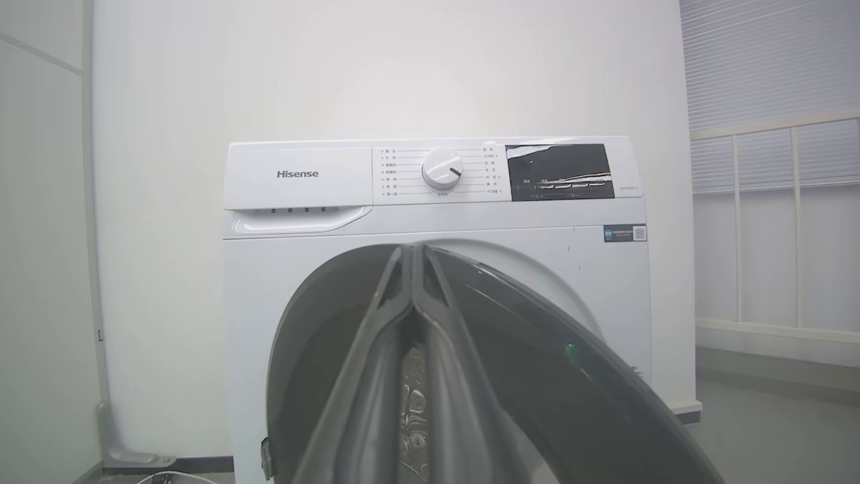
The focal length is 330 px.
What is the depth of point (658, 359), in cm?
112.8
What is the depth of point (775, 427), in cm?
100.2
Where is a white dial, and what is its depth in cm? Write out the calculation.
Position in the image: (441, 170)
Edges: (433, 187), (451, 150)
Span in the image = √((451 − 433)² + (187 − 150)²) = 41 px
True span ≈ 5.6 cm
Depth = focal length × true span / span in the image = 330 × 5.6 / 41 = 45.1 cm
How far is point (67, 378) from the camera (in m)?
0.862
